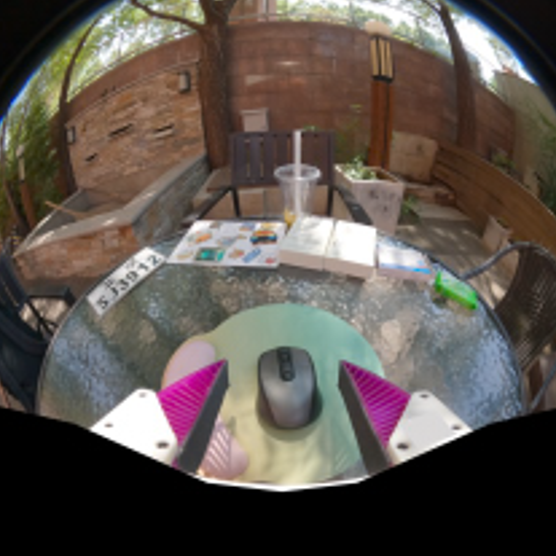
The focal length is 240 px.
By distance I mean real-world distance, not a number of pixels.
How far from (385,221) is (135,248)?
1.817m

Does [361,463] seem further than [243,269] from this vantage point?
No

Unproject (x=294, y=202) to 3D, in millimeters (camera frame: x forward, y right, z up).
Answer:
(450, 32, 149)

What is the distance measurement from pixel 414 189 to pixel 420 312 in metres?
2.828

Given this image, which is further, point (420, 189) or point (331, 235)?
point (420, 189)

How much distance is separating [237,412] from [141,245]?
1558 mm

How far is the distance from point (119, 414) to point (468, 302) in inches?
16.93

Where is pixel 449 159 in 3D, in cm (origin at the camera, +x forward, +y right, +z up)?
(226.8, 238.5, 165.6)

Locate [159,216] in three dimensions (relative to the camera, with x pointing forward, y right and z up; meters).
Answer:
(1.650, -0.937, 0.488)

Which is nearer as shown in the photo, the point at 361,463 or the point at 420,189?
the point at 361,463

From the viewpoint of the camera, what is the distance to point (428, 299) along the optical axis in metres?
0.308

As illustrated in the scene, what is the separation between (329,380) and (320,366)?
19 millimetres

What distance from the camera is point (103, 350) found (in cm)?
25.6

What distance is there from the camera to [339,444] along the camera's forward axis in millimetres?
175

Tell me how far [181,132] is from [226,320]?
3.099 meters

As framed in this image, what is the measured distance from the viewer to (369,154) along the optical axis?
72.32 inches

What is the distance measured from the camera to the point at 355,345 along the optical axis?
0.858 feet

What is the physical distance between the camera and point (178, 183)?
193.6 cm

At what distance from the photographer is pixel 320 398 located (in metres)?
0.211

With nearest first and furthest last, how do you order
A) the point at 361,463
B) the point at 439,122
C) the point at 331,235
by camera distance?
the point at 361,463 → the point at 331,235 → the point at 439,122

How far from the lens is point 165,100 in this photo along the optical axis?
2.067 meters

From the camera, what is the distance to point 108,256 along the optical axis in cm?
145.4

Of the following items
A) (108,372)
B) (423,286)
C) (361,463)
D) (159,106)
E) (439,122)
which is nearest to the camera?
(361,463)
